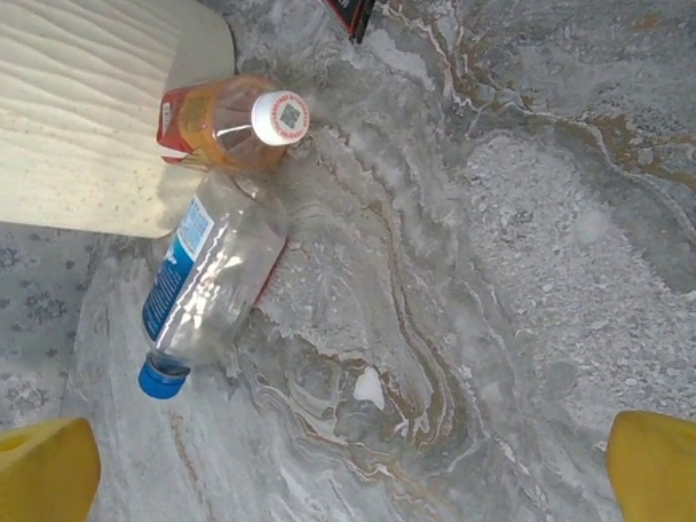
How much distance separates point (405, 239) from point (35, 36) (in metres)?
0.265

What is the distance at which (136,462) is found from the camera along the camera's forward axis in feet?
1.469

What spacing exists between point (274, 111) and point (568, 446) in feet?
0.706

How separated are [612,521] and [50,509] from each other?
16.0 centimetres

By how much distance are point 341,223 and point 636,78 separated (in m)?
0.158

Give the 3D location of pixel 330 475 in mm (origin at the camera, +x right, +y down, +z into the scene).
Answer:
(-9, 108, 266)

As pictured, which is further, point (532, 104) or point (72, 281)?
point (72, 281)

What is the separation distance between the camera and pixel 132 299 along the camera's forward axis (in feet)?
1.695

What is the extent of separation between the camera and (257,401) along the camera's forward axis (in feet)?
1.065

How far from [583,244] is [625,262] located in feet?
0.053

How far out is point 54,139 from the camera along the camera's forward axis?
34.6cm

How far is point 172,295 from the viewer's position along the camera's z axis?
0.315 m

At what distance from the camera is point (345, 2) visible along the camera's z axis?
0.304m

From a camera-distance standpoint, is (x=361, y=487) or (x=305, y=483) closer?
(x=361, y=487)

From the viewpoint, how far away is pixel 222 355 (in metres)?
0.357

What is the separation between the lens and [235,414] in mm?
341

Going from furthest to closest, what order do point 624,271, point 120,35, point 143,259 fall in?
point 143,259 → point 120,35 → point 624,271

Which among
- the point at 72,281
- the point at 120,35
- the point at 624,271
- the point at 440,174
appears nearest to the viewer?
the point at 624,271

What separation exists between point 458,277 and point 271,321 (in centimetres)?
14.3

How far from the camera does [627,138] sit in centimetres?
17.9

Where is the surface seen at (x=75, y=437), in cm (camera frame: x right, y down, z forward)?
(-4.6, 3.0, 8.9)

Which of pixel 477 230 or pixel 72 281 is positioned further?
pixel 72 281

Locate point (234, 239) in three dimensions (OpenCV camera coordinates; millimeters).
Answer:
(-65, -12, 298)
